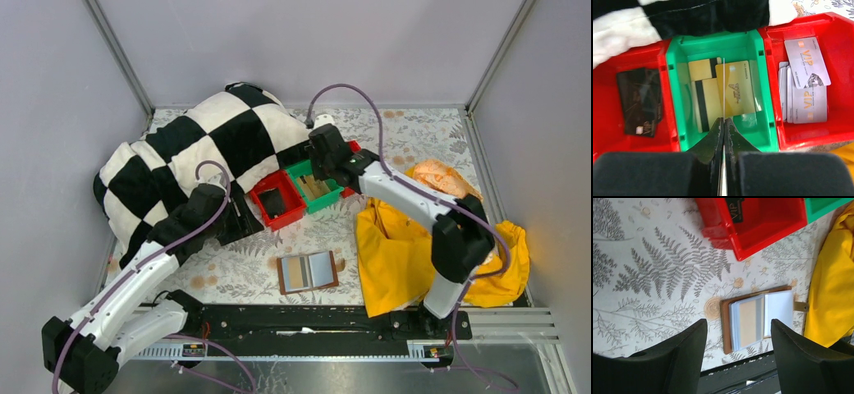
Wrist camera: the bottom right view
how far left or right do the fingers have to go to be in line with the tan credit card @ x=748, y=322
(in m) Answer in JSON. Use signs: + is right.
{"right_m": 0.013}
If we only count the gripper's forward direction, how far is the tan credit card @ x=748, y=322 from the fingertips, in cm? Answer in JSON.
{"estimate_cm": 8.7}
